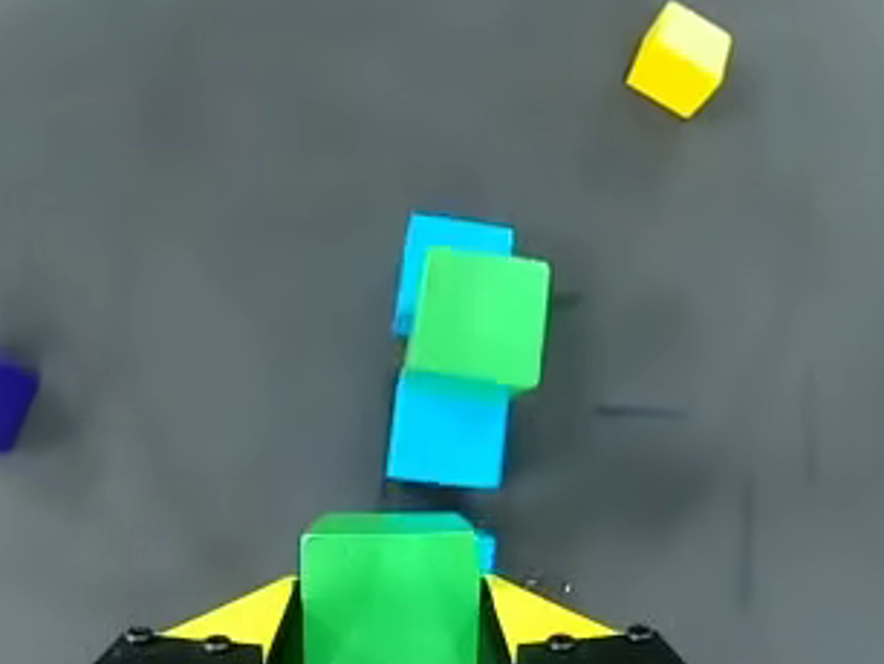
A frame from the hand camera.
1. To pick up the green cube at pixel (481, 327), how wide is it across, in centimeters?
about 2.9 centimeters
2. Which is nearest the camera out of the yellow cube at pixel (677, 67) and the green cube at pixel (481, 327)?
the green cube
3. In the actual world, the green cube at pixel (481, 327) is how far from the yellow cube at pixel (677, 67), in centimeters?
about 15.0 centimeters
